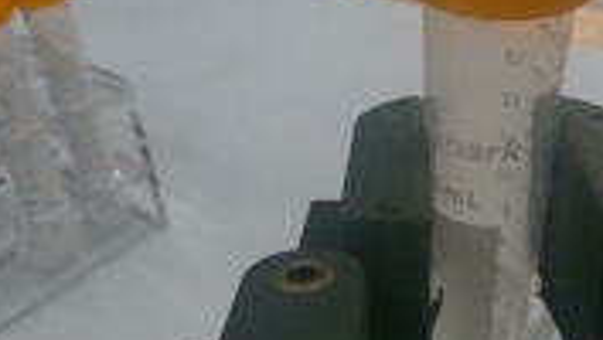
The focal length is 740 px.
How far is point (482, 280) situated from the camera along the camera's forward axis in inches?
3.58

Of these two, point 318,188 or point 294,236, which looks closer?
point 294,236

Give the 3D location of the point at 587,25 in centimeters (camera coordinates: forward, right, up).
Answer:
(50.9, 20.6, 10.5)

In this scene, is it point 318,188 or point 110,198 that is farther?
point 318,188

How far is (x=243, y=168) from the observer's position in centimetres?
37.7

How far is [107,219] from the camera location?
0.33 meters

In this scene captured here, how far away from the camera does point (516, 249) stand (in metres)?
0.09

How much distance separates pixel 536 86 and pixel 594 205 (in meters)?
0.01

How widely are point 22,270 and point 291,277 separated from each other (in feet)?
0.86

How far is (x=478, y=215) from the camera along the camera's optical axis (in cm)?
8.2

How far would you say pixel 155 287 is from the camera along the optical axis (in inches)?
12.39

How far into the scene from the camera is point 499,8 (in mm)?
66

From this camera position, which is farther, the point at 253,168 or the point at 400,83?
the point at 400,83

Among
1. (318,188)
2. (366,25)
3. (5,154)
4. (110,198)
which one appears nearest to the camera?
(5,154)

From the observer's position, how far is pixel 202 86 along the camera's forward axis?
0.45m

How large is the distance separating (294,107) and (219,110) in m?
0.04

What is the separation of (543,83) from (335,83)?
14.50 inches

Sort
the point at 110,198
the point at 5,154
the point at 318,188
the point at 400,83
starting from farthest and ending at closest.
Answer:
the point at 400,83
the point at 318,188
the point at 110,198
the point at 5,154

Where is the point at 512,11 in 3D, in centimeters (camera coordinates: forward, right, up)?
(6.6, 1.9, 1.5)

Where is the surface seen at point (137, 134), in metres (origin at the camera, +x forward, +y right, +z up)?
(0.317, -0.064, 0.015)

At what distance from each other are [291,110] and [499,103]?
1.138ft

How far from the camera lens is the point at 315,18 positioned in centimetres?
51.5
